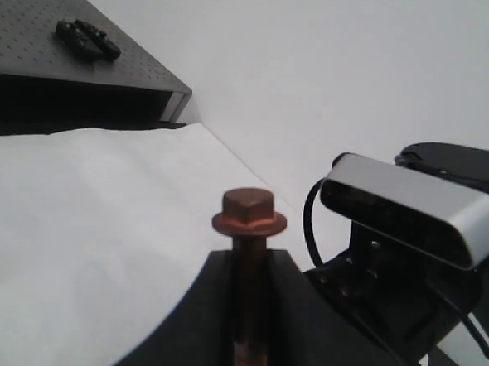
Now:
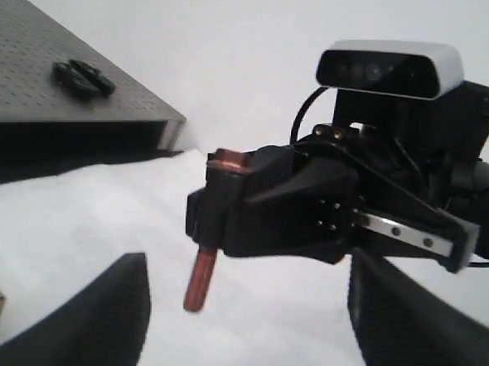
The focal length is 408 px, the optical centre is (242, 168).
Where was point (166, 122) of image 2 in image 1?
[170, 92]
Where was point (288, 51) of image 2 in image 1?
[303, 27]
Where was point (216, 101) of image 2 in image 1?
[224, 75]
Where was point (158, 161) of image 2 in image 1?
[159, 132]
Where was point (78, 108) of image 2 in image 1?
[79, 68]
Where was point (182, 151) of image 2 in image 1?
[185, 124]
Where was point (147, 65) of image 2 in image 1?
[156, 33]
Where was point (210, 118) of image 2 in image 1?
[216, 93]
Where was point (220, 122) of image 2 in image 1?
[226, 97]
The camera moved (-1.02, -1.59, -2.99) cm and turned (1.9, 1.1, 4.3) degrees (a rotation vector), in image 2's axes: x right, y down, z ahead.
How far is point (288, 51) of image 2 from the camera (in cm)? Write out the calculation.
In image 1: (303, 27)
Lens distortion: small
Corrected for the turn = (303, 27) rotated by (-1.9, -1.1, -4.3) degrees = (284, 38)
Shift in y = 38 - 51 = -13 px
Pixels from centre = 38 - 168 = -130 px
Depth = (focal length · move down - pixels from centre · move ahead) / shift = (408 · (-1.59) - (-130) · (-2.99)) / (-13) = (-648.72 - 388.7) / (-13) = -1037.42 / (-13) = 79.8 cm
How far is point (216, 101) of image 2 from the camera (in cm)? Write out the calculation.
In image 1: (224, 75)
Lens distortion: small
Corrected for the turn = (224, 75) rotated by (-1.9, -1.1, -4.3) degrees = (210, 91)
Shift in y = 91 - 101 = -10 px
Pixels from centre = 91 - 168 = -77 px
Depth = (focal length · move down - pixels from centre · move ahead) / shift = (408 · (-1.59) - (-77) · (-2.99)) / (-10) = (-648.72 - 230.23) / (-10) = -878.95 / (-10) = 87.9 cm
